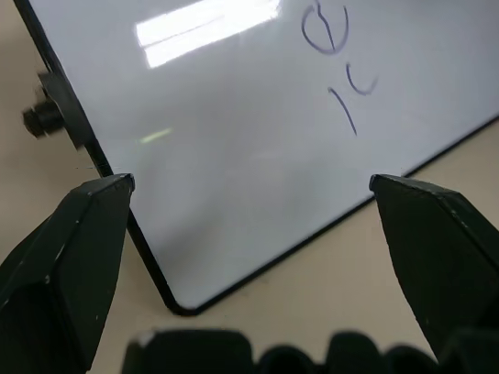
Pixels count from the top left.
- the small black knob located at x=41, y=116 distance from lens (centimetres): 13.7
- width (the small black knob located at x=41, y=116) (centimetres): 1.4
